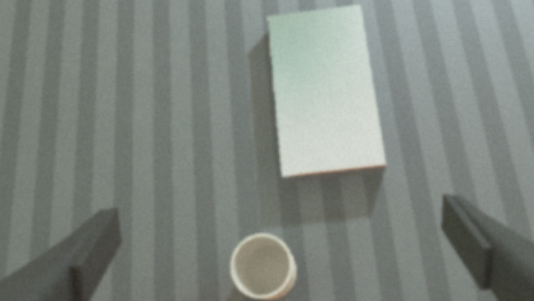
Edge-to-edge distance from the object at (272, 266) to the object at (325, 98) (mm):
55 mm
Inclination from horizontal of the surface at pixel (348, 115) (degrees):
0 degrees
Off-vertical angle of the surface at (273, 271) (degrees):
90 degrees
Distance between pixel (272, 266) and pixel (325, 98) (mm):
153 mm
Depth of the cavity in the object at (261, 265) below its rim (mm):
47 mm
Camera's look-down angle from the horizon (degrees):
71 degrees
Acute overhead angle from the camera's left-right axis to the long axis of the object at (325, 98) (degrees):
86 degrees
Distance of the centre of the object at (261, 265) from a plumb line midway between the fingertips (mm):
49 mm
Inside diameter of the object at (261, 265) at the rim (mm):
43 mm
